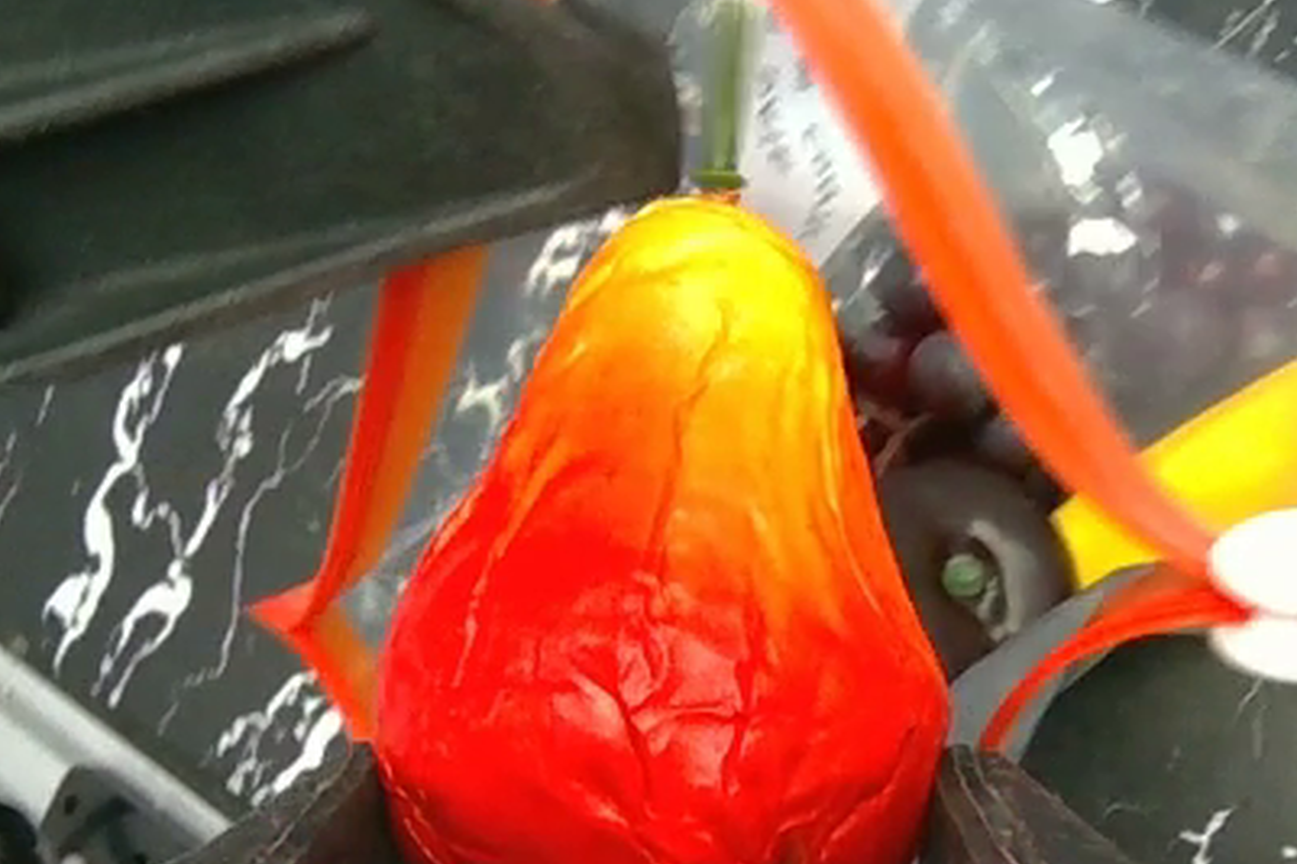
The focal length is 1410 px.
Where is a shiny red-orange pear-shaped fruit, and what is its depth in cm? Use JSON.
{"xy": [658, 674], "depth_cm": 12.3}
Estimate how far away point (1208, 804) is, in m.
0.347
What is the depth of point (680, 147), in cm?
15.3
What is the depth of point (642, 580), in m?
0.125
